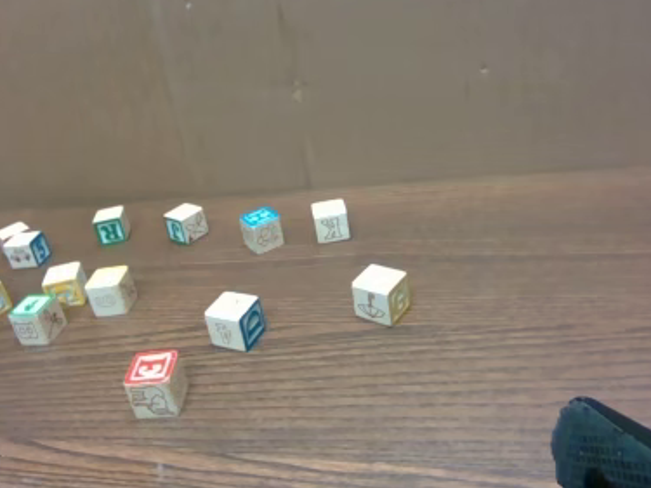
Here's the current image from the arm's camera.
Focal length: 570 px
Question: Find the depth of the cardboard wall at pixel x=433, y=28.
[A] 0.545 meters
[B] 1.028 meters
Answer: [A] 0.545 meters

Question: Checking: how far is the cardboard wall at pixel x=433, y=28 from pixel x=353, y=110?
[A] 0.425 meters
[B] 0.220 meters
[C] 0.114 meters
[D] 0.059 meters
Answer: [C] 0.114 meters

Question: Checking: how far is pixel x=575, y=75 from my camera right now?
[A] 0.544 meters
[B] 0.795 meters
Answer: [A] 0.544 meters

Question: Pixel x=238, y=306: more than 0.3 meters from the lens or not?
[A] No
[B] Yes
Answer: [B] Yes

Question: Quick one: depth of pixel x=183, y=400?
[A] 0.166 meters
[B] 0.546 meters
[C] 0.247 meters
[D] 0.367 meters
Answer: [D] 0.367 meters

